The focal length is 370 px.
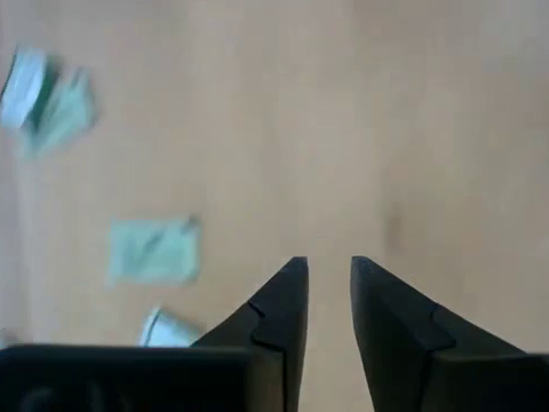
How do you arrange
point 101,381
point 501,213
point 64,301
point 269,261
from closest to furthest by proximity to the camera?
point 101,381, point 501,213, point 269,261, point 64,301

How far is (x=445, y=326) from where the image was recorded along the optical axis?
0.065 m

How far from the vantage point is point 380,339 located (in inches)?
2.92

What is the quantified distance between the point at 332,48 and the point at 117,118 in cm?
13.7

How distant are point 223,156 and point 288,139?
3.9 cm

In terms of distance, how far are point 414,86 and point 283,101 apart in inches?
2.73

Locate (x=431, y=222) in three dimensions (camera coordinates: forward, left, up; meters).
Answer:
(0.182, -0.079, -0.008)

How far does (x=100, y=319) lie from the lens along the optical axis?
23.0cm

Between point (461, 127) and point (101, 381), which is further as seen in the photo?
point (461, 127)

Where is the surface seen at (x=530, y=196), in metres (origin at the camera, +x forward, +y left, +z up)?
(0.171, -0.121, 0.005)

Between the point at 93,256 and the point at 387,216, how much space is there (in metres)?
0.179

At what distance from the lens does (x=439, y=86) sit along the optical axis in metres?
0.184

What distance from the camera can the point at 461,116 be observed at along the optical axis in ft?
0.593

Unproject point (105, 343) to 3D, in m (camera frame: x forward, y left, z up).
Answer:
(0.228, 0.104, -0.085)

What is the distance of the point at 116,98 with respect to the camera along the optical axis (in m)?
0.234

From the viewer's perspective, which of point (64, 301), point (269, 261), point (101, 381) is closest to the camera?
point (101, 381)

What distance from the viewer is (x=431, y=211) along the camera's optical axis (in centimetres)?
18.3

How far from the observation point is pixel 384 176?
0.189m

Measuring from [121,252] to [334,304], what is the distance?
13.2 cm

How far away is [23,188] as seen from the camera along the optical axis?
250 millimetres

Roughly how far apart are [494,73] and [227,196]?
0.151 m

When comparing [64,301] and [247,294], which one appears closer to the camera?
[247,294]

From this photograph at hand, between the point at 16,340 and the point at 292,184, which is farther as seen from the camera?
the point at 16,340
